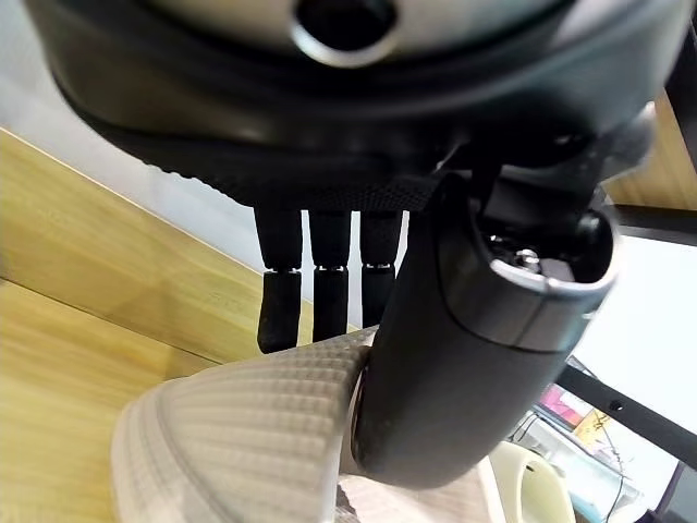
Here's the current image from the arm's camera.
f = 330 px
Of the two, point (371, 178) and point (392, 222), which is closest to the camera?
Answer:
The nearer one is point (371, 178).
Of the two, point (432, 441) and point (290, 240), which is closest to the camera?
Answer:
The nearer one is point (432, 441).
Of the two, point (612, 227) and point (344, 400), which is closest to the camera?
Answer:
The nearer one is point (612, 227).
What's the camera's distance to point (474, 415)?
Answer:
Approximately 0.064 m.
